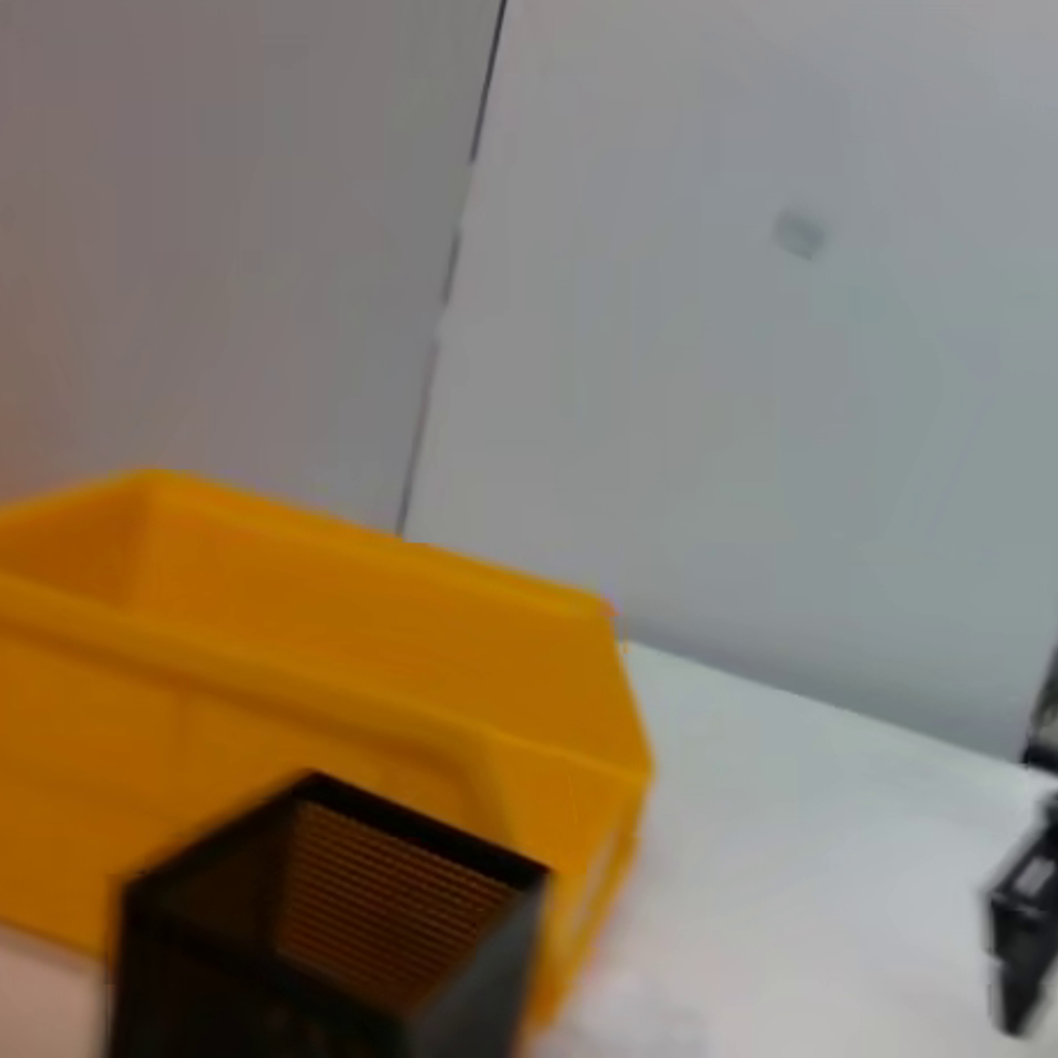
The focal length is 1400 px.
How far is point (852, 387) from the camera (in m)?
0.807
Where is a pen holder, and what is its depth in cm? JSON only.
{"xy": [332, 921], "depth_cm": 36.4}
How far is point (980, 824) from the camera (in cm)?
70.1
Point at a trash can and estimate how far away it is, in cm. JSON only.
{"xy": [309, 645], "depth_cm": 53.1}
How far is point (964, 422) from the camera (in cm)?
80.0
